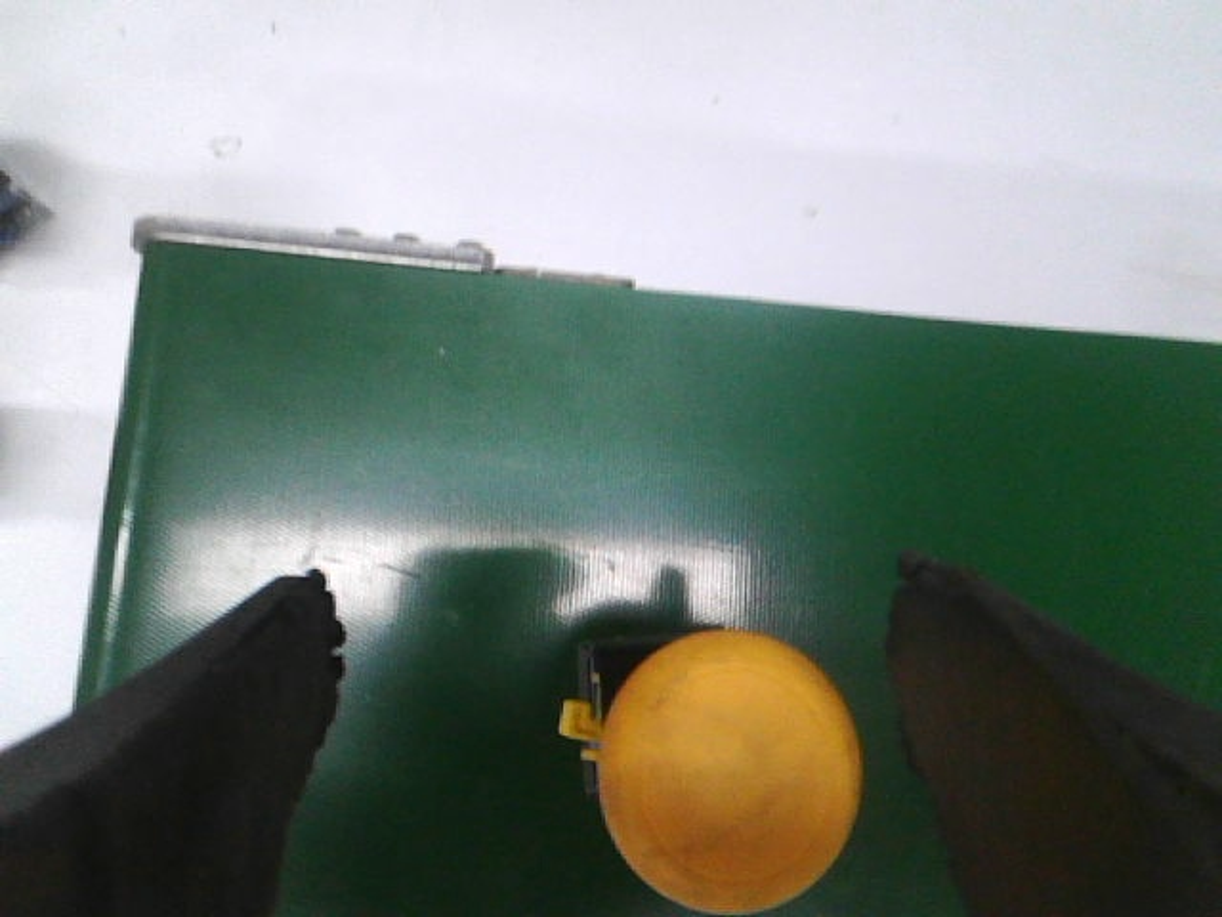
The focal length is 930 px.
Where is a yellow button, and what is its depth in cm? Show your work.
Position in the image: (732, 753)
Edges: (600, 771), (860, 771)
Size in the image = 860 − 600 = 260 px
Physical size ≈ 3.8 cm
Depth = focal length × physical size ÷ size in the image = 930 × 3.8 ÷ 260 = 13.6 cm
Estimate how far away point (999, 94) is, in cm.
31.0
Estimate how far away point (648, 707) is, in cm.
13.8
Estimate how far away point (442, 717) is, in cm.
19.9
